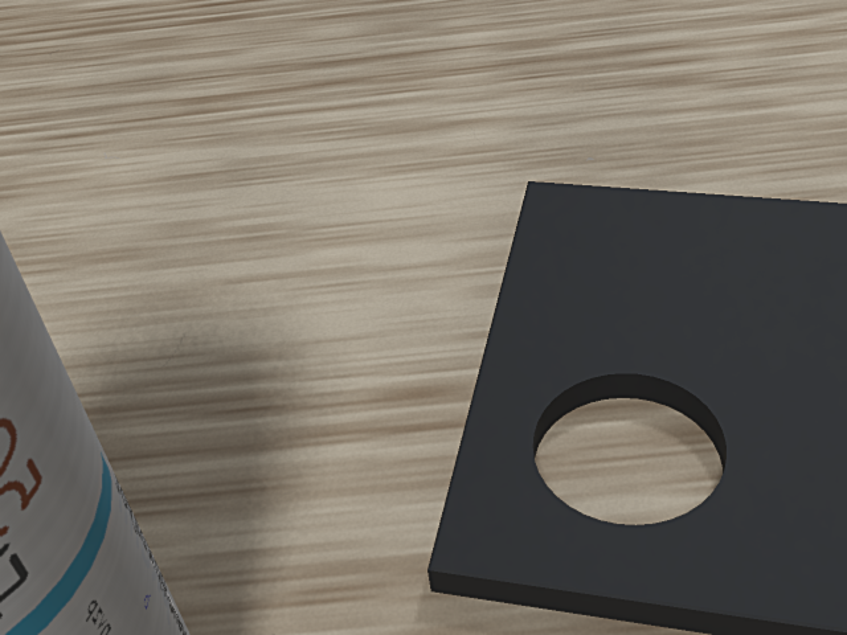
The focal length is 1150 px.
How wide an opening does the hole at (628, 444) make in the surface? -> About 0.040 meters.
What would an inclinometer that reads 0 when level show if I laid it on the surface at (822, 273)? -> About 0°.
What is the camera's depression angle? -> About 45°.
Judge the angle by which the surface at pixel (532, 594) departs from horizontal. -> About 90°.
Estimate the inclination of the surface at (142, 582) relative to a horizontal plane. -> About 90°.
